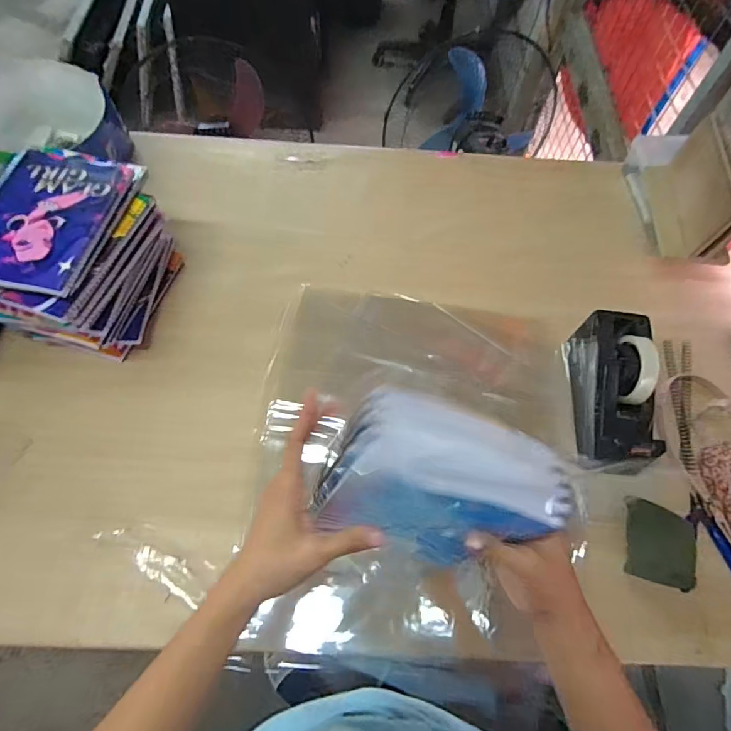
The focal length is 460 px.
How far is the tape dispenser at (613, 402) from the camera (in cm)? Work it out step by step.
Endpoints: (604, 310), (627, 472)
Physical size ≈ 21.3 cm
Size in pixels = √((627 - 604)² + (472 - 310)²) = 164 px
Depth = focal length · physical size / size in pixels = 460 · 21.3 / 164 = 59.7 cm
